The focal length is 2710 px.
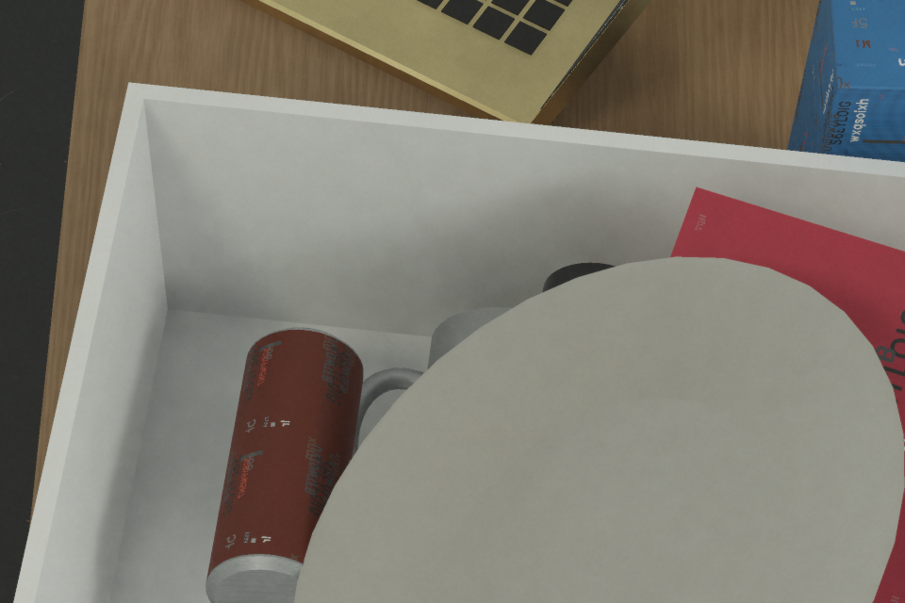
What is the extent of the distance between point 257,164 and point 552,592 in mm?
257

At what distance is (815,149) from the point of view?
3.946ft

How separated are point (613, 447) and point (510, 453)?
0.049 metres

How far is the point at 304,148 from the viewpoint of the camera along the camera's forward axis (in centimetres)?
118.7

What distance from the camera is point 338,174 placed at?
1.201 metres

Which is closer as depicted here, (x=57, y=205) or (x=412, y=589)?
(x=412, y=589)

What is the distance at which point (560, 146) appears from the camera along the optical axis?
1.166 metres

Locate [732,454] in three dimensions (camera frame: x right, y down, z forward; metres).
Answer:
(0.109, 0.060, 1.056)

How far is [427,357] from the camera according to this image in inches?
51.11

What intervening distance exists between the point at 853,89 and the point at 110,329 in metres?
0.330

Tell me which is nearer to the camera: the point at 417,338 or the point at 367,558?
the point at 367,558

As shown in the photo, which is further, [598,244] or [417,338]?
[417,338]

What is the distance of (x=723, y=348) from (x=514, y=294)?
0.202 metres

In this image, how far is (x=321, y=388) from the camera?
3.858 feet

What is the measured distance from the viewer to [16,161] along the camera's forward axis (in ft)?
7.540

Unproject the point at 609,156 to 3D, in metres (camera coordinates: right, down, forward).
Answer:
(0.068, -0.062, 1.168)

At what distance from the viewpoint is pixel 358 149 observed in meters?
1.183

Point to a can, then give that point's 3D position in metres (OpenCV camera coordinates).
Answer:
(283, 462), at (-0.072, 0.068, 1.145)
